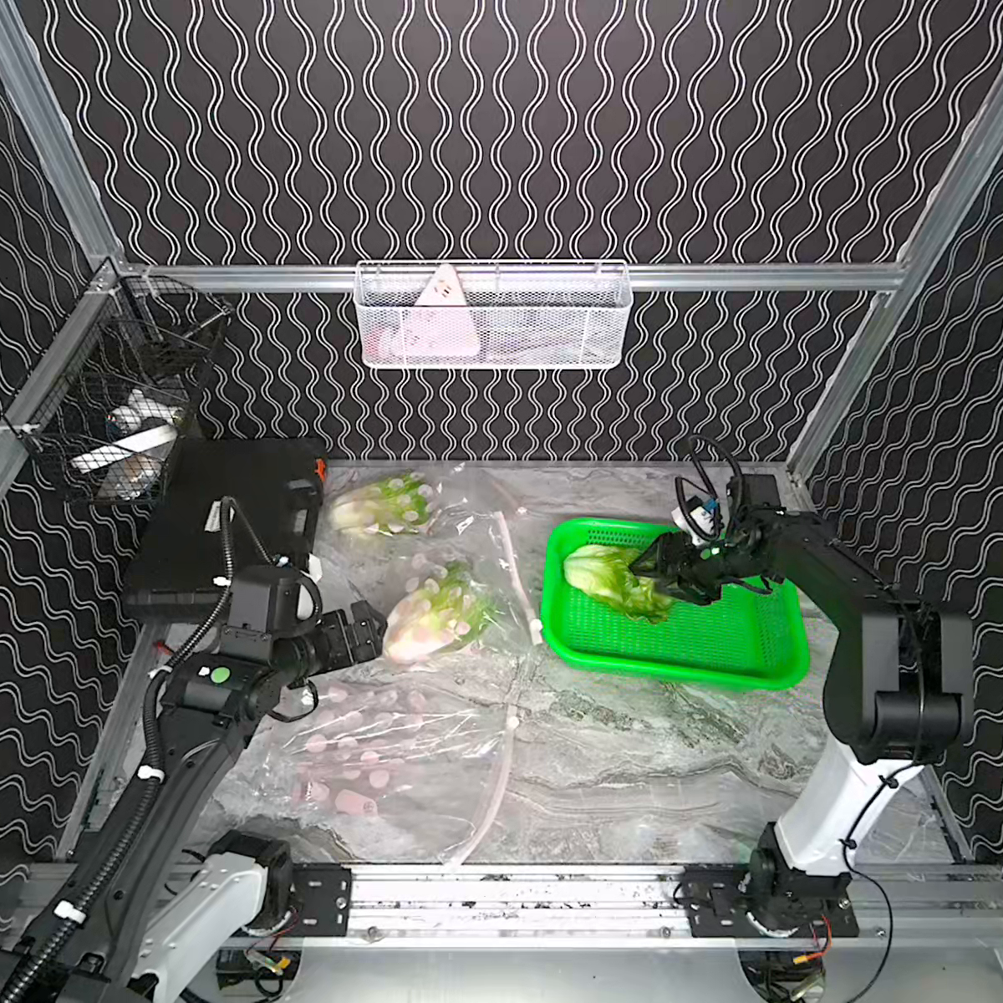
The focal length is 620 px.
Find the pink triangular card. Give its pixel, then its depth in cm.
(425, 333), 89.3 cm
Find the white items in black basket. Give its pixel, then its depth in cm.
(134, 453), 73.7 cm
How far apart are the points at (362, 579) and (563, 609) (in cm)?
34.5
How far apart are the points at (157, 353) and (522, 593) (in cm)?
67.0
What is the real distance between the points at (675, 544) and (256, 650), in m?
0.57
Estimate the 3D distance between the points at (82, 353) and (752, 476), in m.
0.89
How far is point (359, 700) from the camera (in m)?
0.86
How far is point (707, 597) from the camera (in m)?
0.88
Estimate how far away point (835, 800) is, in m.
0.58
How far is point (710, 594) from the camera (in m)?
0.88
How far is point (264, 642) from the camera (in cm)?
58.3
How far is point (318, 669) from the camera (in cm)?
68.8
